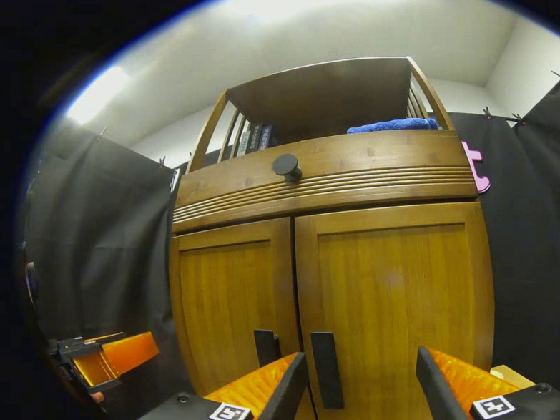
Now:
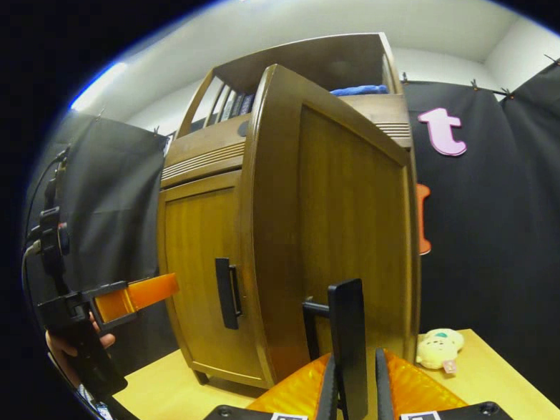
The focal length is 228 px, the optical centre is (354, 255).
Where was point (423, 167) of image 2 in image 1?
hidden
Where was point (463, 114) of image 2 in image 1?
[482, 146]
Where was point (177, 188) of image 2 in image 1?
[193, 235]
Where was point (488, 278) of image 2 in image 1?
[520, 315]
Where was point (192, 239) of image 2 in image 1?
[217, 299]
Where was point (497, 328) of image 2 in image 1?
[530, 361]
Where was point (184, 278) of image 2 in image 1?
[207, 343]
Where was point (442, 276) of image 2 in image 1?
hidden
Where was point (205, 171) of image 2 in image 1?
[229, 216]
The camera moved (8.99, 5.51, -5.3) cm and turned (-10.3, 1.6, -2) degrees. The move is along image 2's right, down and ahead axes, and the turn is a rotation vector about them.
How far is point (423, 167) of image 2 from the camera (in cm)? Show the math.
Same point in image 1: hidden, so can't triangulate
Depth by eye ~ 85.9 cm
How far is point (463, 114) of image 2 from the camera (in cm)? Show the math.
Same point in image 1: (482, 146)
Lens distortion: too large to triangulate
Depth by eye ~ 81.3 cm
